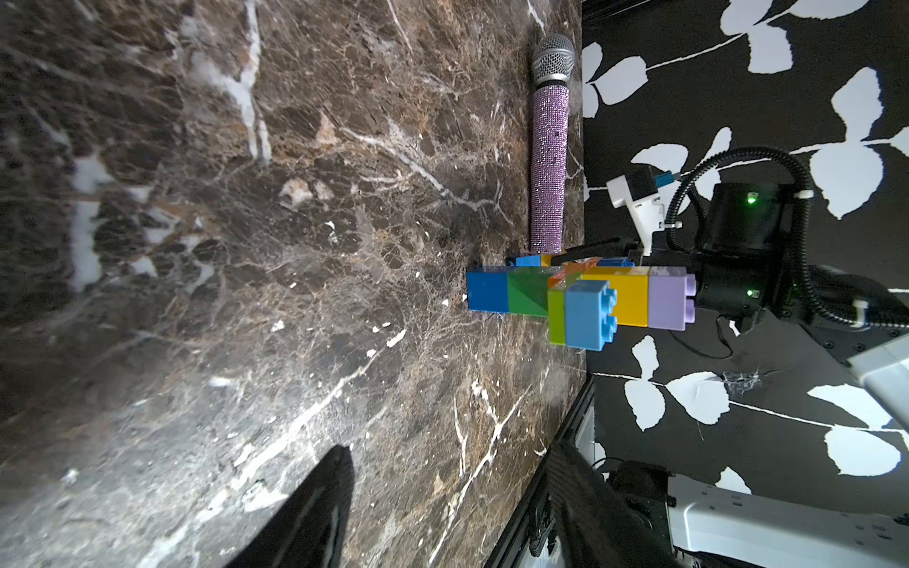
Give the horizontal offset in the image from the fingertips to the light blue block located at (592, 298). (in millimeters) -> 81 millimeters to the right or so.
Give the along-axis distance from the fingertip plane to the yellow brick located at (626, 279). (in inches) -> About 5 inches.
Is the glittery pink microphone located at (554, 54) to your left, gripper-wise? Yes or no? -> no
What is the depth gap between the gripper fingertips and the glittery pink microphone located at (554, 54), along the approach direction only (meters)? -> Approx. 0.37 meters.
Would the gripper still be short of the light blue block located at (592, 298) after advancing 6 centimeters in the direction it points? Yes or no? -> yes
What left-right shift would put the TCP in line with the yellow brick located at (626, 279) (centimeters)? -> About 12 centimeters to the right.
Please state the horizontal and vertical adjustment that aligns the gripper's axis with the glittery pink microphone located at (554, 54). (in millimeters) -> Go 123 millimeters to the right and 135 millimeters up.
